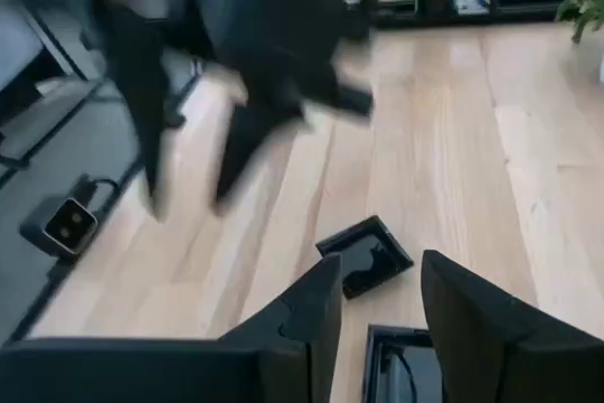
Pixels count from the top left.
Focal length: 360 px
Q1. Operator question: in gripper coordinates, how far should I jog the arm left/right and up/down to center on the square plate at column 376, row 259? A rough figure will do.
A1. 0.02 metres right; 0.10 metres down

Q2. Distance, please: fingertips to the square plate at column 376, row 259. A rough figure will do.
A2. roughly 0.20 metres

